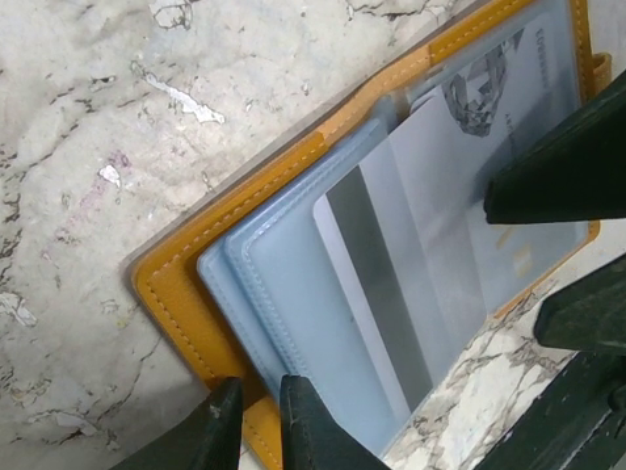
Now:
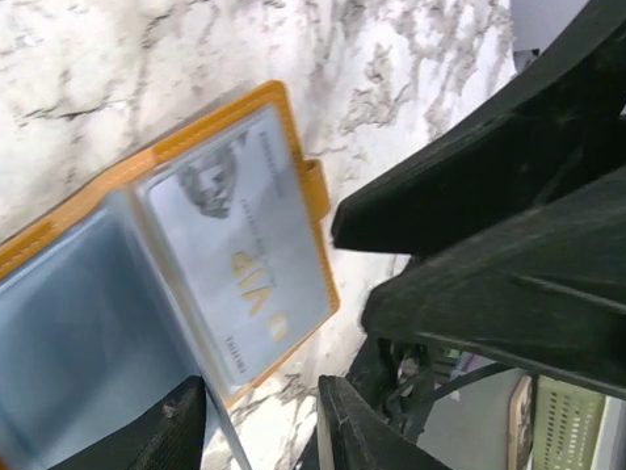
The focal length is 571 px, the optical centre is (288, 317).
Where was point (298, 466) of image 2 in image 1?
[508, 435]
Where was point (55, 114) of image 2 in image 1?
[380, 12]
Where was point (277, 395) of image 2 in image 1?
[508, 356]
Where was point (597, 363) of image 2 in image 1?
moved
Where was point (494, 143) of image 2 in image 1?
moved
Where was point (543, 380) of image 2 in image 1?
out of view
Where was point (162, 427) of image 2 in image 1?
on the gripper
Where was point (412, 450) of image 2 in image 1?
on the gripper
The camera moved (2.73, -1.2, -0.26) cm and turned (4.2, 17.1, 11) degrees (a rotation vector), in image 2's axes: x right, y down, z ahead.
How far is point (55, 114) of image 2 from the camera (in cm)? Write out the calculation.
In image 1: (380, 12)
Lens distortion: small
Without the rotation = (380, 12) rotated by (-4.2, -17.1, -11) degrees = (154, 65)
Parallax in x = 154 - 55 = 99 px
Pixels from centre = 154 - 288 = -134 px
Depth = (focal length * move right - pixels from centre * move ahead) / parallax = (571 * 2.73 - (-134) * (-0.26)) / 99 = (1558.83 - 34.84) / 99 = 1523.99 / 99 = 15.4 cm
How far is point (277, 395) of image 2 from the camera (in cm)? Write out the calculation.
In image 1: (508, 356)
Lens distortion: small
Without the rotation = (508, 356) rotated by (-4.2, -17.1, -11) degrees = (336, 370)
Parallax in x = 336 - 277 = 59 px
Pixels from centre = 336 - 288 = 48 px
Depth = (focal length * move right - pixels from centre * move ahead) / parallax = (571 * 2.73 - 48 * (-0.26)) / 59 = (1558.83 - (-12.48)) / 59 = 1571.31 / 59 = 26.6 cm
